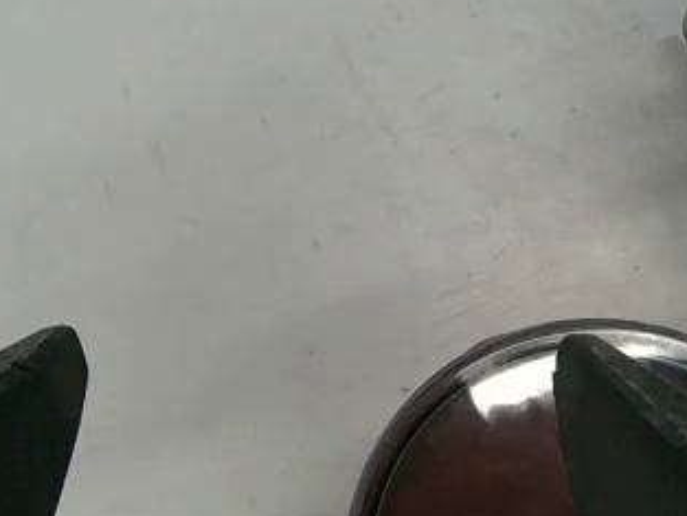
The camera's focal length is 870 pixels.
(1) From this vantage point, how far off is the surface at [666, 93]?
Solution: 401 millimetres
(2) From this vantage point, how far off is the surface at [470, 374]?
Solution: 252 millimetres
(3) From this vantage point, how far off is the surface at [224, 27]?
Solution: 448 millimetres
